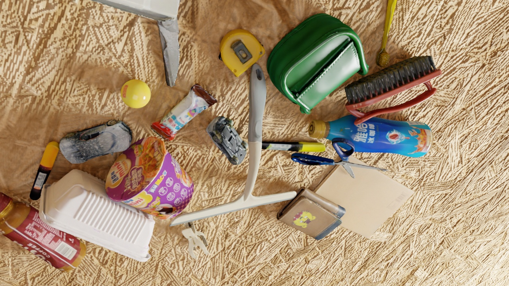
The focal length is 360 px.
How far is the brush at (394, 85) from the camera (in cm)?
57.2
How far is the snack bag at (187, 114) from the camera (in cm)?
55.1
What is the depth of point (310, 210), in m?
0.701
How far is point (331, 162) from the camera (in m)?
0.625
